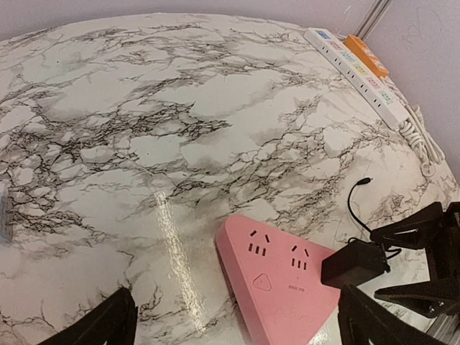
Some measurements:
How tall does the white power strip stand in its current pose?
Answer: about 3.0cm
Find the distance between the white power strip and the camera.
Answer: about 41.4cm
